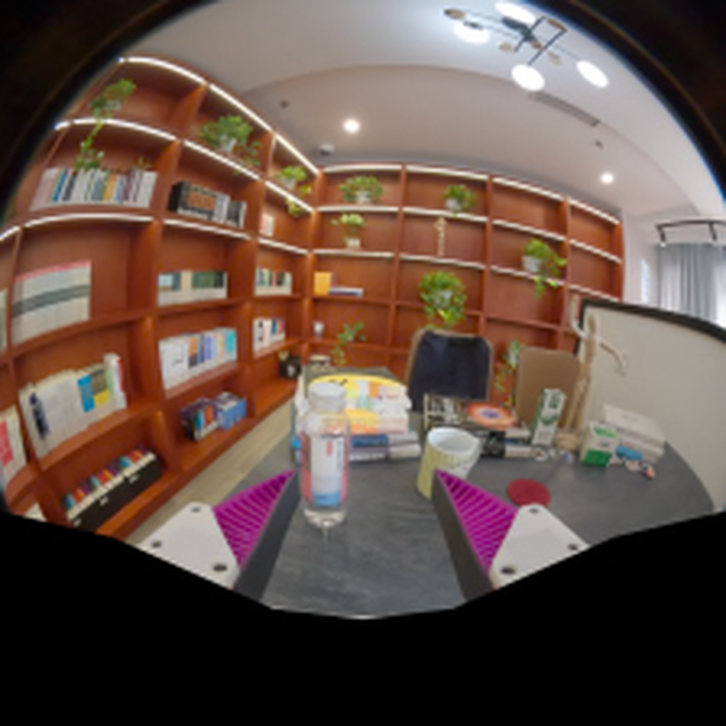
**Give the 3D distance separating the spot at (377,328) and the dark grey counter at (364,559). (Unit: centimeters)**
252 cm

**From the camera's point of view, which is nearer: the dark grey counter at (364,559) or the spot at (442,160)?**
the dark grey counter at (364,559)

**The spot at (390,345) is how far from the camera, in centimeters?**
263 cm

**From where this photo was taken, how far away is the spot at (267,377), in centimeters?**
279 cm

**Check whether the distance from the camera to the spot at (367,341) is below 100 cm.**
no

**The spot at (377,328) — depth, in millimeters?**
2725 mm

